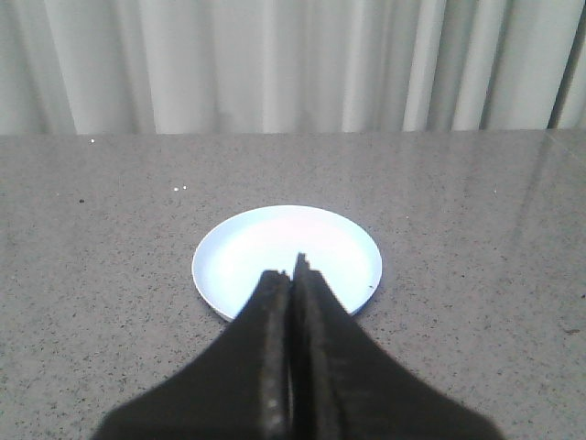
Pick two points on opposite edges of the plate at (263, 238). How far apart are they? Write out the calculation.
Physical span ≈ 18.4 cm
Opposite edges: (192, 265), (380, 256)
Span in pixels = √((380 - 192)² + (265 - 256)²) = 188 px
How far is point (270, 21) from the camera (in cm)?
64.6
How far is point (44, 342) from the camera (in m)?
0.38
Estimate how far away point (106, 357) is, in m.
0.36
